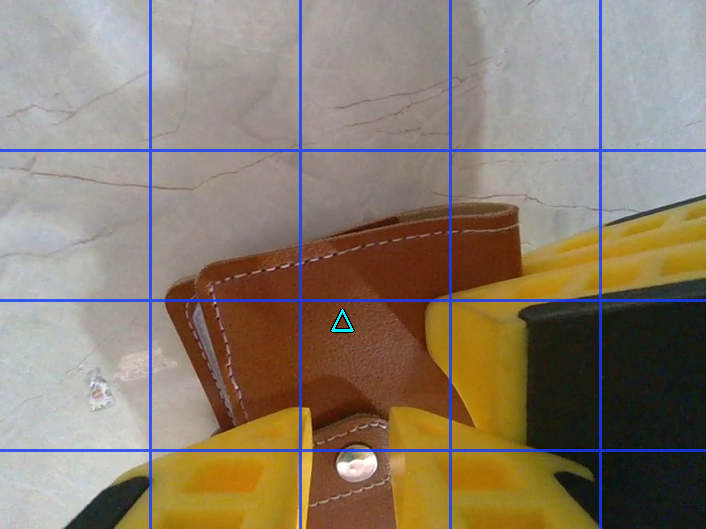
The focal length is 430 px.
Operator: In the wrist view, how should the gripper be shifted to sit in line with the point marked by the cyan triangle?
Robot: left: 2 mm; up: 21 mm
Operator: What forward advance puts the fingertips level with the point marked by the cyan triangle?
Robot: approx. 11 mm
